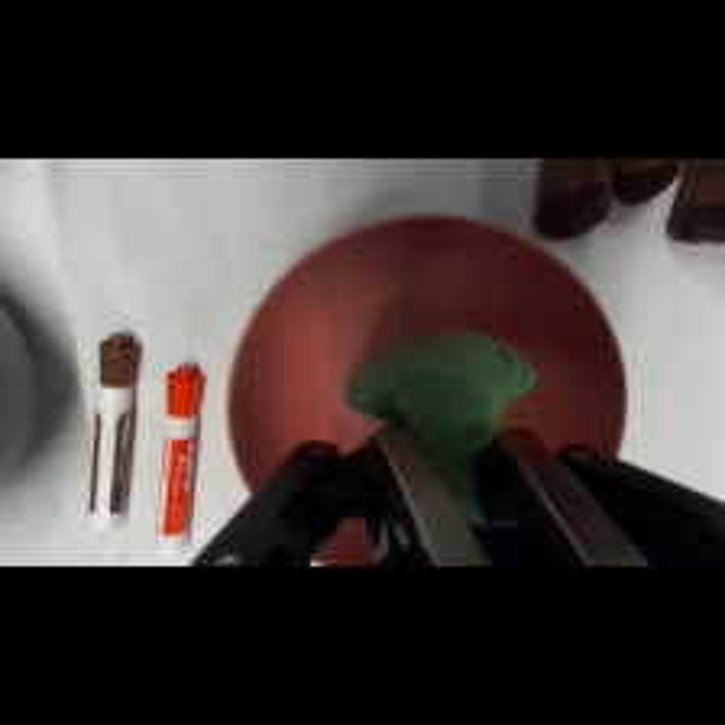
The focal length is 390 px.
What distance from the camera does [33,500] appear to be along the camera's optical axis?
25.9cm

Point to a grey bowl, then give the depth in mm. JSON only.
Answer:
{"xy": [21, 396], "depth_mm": 205}

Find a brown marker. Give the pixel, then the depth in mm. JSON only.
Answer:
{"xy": [114, 428], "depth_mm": 230}

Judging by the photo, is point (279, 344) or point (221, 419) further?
point (221, 419)

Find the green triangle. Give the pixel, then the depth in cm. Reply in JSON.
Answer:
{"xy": [441, 386], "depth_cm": 12.7}

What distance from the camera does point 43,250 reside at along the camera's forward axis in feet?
0.729

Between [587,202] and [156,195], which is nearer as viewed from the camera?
[587,202]

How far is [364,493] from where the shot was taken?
0.113 meters

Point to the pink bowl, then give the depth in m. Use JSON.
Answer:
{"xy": [309, 341], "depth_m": 0.212}

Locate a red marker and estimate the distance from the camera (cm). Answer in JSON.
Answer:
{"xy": [179, 457], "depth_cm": 23.2}

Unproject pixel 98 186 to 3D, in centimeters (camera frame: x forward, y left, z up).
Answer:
(21.4, 14.5, 9.9)

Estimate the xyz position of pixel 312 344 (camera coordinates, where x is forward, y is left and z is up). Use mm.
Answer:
(215, 28, 13)

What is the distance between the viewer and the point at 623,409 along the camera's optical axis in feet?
0.552

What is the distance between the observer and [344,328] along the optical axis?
8.62 inches

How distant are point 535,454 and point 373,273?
127 millimetres

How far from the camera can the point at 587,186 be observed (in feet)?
0.601

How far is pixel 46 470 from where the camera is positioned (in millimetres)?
254

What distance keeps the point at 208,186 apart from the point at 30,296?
12.5 centimetres

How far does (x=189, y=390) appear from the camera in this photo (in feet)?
0.739

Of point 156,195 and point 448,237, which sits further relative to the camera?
point 156,195

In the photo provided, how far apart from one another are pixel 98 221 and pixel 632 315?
0.992 feet

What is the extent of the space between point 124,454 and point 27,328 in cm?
9.4
